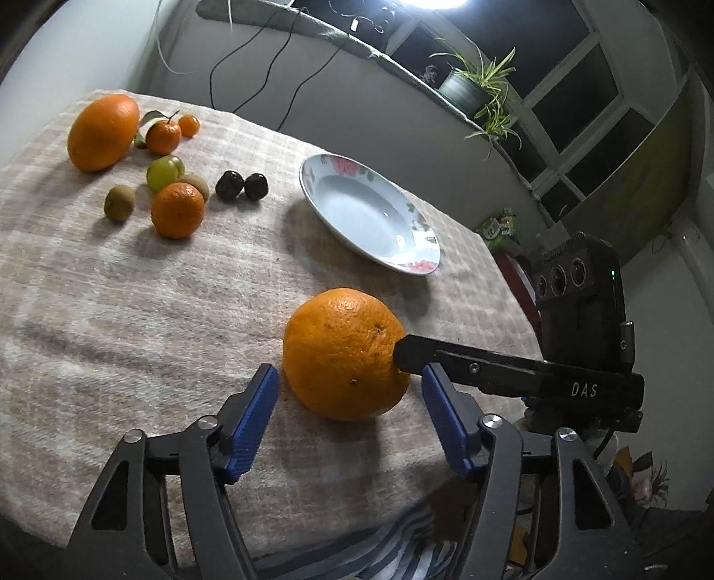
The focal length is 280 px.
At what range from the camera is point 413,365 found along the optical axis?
0.13 m

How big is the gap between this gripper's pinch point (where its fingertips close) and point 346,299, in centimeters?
3.5

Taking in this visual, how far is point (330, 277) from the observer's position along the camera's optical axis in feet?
0.74

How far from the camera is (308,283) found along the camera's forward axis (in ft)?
0.68

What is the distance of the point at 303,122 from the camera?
0.57 metres

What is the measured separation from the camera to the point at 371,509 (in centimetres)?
12.9

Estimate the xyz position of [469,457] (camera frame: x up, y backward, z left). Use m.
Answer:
(-0.047, -0.066, -0.035)

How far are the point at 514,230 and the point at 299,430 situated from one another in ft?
3.40

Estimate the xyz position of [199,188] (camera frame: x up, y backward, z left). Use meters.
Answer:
(0.084, -0.176, 0.117)

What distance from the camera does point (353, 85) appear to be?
0.50 m

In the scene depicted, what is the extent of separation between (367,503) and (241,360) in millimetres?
114

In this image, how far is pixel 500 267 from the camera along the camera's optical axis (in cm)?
94.0

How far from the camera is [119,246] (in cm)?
12.8

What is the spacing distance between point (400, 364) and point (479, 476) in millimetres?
73

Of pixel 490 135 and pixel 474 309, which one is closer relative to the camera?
pixel 474 309

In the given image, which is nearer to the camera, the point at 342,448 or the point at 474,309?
the point at 342,448

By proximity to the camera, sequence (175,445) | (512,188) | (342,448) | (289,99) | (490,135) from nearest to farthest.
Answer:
(175,445), (342,448), (289,99), (490,135), (512,188)

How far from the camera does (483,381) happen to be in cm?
10.9

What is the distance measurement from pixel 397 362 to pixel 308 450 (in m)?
0.07

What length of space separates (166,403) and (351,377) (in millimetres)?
95

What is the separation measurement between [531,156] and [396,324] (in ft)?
7.17

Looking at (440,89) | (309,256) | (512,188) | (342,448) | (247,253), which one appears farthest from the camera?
(512,188)

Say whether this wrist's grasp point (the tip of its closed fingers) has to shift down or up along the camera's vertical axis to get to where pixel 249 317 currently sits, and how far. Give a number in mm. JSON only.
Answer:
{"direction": "up", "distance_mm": 22}

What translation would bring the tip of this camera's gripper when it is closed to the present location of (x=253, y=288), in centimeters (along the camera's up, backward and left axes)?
(4.0, -4.6, 6.6)

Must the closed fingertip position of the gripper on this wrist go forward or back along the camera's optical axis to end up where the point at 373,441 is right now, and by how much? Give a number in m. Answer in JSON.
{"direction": "forward", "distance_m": 0.029}

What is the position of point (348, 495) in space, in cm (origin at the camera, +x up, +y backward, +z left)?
(-11.5, -12.8, 0.2)
